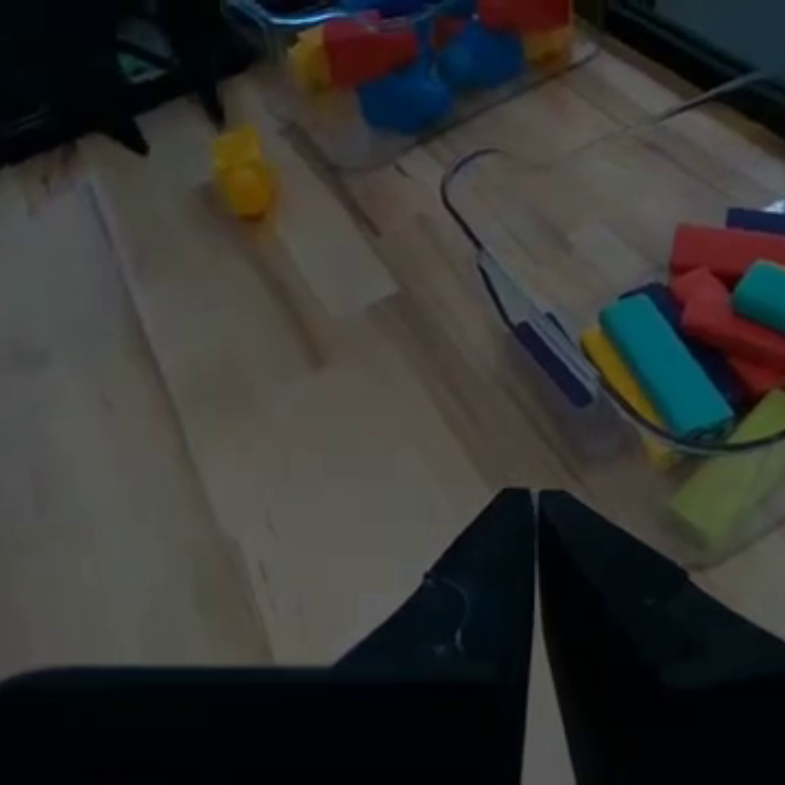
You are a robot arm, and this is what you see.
1. The long red block located at column 714, row 325 and the blue block located at column 674, row 382: distance in mm? Return JSON.
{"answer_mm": 38}
2. I'm wondering whether the blue block located at column 674, row 382 is less wide than 50mm. Return JSON.
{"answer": true}
3. please estimate depth for the long red block located at column 714, row 325
I need it in mm. Return JSON.
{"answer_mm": 310}
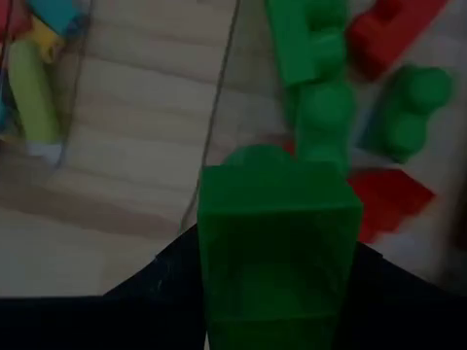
4. The green block located at column 418, row 91 and the blue block located at column 68, row 20: distance in mm? Return JSON.
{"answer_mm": 258}
5. I'm wondering whether the green block located at column 418, row 91 is less wide than 50mm. Return JSON.
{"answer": true}
6. please estimate depth for the blue block located at column 68, row 20
I need it in mm. Return JSON.
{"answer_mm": 243}
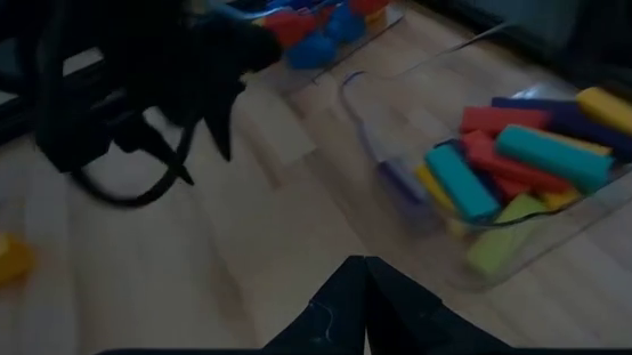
7. The blue block located at column 572, row 163 and the long red block located at column 511, row 170: distance in mm? Return JSON.
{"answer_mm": 41}
8. please estimate depth for the long red block located at column 511, row 170
I need it in mm. Return JSON.
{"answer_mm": 294}
